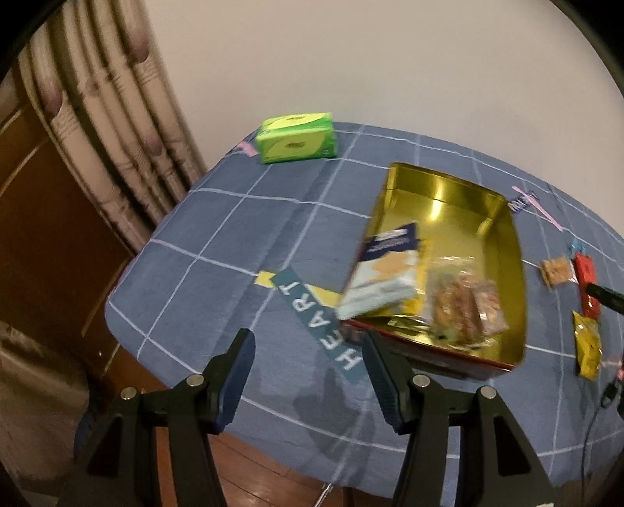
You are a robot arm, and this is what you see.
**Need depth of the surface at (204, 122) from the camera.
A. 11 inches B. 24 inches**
B. 24 inches

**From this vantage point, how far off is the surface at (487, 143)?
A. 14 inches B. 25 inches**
A. 14 inches

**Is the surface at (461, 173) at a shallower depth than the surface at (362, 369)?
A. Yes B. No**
B. No

